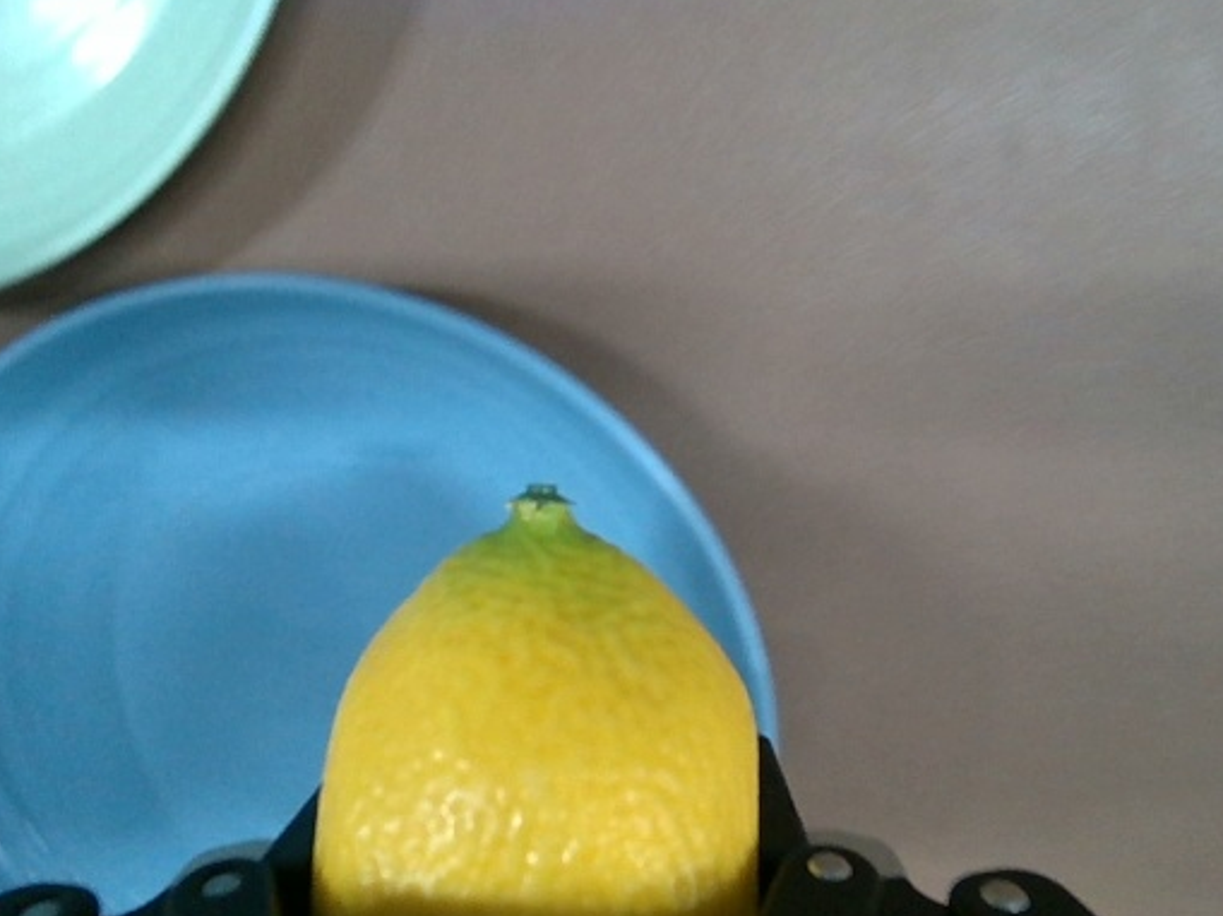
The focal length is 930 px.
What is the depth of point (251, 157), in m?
0.193
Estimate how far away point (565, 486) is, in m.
0.186
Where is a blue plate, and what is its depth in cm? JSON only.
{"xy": [138, 551], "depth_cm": 19.9}
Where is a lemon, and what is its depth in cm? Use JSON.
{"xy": [537, 813], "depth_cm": 9.7}
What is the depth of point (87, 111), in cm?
17.9
